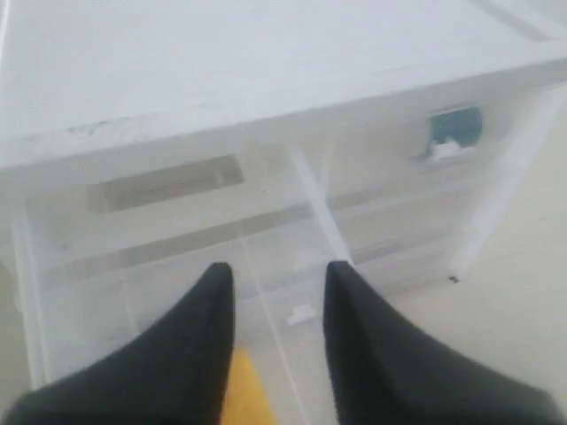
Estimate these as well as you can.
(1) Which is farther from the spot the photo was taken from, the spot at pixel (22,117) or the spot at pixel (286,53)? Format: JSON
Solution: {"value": "spot at pixel (286,53)"}
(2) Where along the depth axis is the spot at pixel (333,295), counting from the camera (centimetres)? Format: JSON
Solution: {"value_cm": 11.5}
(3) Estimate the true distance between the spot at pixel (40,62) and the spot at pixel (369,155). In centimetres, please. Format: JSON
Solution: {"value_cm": 20.4}
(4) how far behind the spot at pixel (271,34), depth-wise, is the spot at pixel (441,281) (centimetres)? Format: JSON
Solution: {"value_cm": 14.0}
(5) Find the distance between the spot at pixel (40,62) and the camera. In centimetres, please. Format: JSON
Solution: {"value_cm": 25.6}
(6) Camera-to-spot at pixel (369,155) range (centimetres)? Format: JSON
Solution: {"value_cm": 27.5}
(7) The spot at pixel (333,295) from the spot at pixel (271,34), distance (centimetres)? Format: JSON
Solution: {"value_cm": 21.9}
